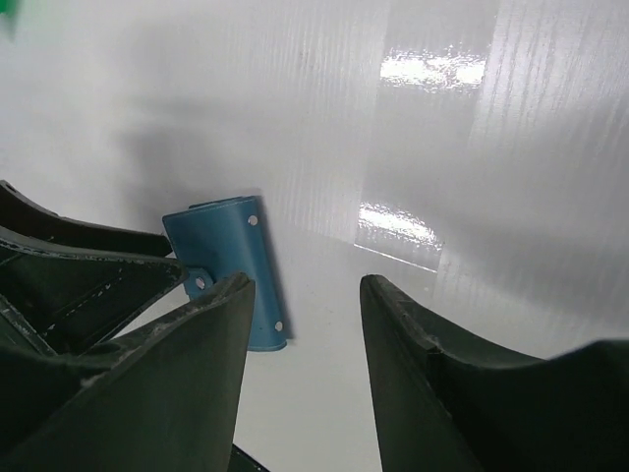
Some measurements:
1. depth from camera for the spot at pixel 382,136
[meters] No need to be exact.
about 0.20 m
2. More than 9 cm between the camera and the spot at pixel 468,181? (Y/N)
Y
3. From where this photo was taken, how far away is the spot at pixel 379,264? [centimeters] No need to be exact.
about 21 cm
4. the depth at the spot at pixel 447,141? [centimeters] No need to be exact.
about 18 cm
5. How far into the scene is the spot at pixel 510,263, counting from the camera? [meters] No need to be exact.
about 0.18 m
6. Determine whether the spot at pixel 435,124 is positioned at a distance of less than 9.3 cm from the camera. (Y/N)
N
